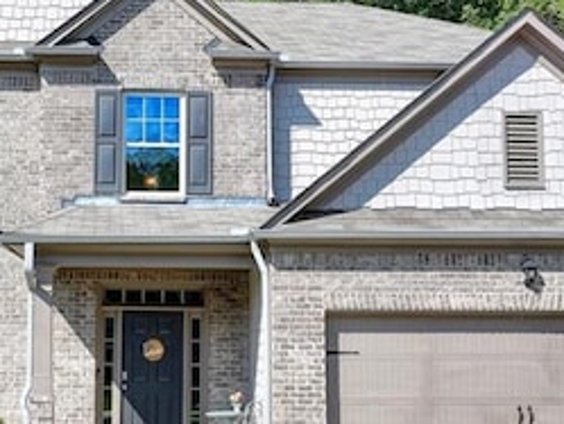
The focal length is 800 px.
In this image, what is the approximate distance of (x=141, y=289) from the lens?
12129 mm

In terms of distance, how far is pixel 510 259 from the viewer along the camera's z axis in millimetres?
10441

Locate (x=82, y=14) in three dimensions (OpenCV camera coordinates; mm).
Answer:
(-2983, -2932, 11847)

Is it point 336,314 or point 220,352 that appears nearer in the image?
point 336,314

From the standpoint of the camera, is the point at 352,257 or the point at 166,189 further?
the point at 166,189

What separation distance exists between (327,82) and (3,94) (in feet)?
16.9

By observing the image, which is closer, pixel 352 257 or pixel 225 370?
pixel 352 257

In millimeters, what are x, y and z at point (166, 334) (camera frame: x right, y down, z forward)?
(-1791, 1888, 12189)

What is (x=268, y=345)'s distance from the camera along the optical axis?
9.90m

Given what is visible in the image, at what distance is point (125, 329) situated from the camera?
12.1m

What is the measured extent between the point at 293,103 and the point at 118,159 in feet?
9.81

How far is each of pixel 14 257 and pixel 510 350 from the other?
7076 millimetres

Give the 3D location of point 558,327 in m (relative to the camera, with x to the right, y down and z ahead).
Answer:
(3.42, 1.47, 10.56)

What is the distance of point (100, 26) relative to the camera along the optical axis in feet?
39.7

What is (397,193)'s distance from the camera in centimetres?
1072

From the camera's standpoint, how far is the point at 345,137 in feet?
43.2

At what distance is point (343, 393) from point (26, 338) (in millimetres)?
4875

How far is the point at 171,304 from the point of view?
1222 centimetres

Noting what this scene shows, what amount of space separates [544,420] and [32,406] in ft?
21.1

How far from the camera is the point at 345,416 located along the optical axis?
10020 mm

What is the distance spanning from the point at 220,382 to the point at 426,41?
687 centimetres
